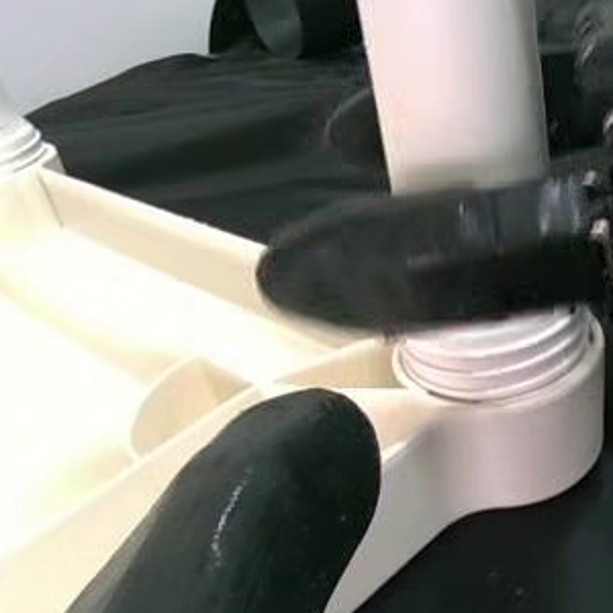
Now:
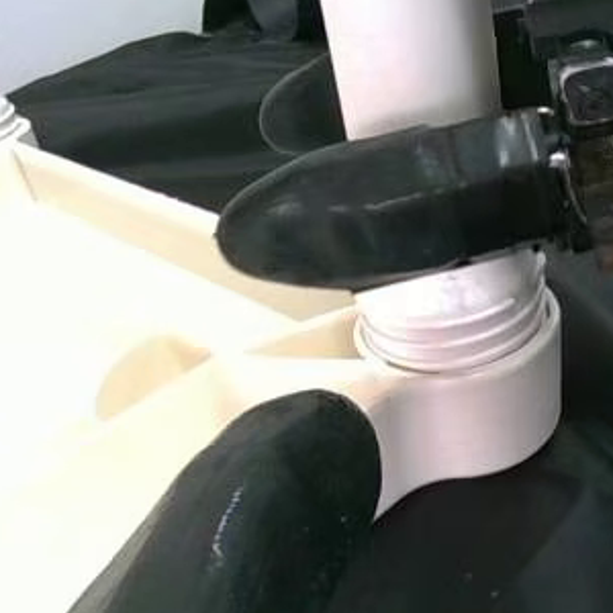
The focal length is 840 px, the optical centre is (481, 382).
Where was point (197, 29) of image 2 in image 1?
[204, 51]
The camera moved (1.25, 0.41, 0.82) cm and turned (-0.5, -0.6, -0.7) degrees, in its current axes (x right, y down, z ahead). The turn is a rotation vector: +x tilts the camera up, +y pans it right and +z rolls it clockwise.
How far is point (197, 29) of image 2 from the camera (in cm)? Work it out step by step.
Match in image 1: (204, 51)
Lens distortion: small
Corrected for the turn = (204, 51) rotated by (0.5, 0.6, 0.7) degrees = (217, 40)
Shift in x = 217 − 197 = 20 px
Pixels from centre = 217 − 481 = -264 px
Depth = (focal length × move right − pixels from centre × move ahead) / shift = (840 × 1.25 − (-264) × 0.82) / 20 = (1050 − (-216.48)) / 20 = 1266.48 / 20 = 63.3 cm
